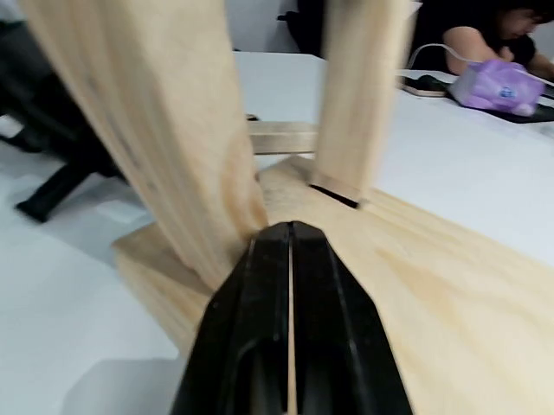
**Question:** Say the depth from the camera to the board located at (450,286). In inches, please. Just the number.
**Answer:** 4.7

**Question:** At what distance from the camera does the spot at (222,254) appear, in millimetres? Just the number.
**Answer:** 98

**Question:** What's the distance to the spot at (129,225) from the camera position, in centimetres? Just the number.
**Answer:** 15.8

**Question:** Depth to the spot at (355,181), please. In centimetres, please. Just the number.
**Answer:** 15.3

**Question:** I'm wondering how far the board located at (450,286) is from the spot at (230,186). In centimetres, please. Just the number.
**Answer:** 10.8

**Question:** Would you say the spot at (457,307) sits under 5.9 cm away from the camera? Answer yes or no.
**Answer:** no

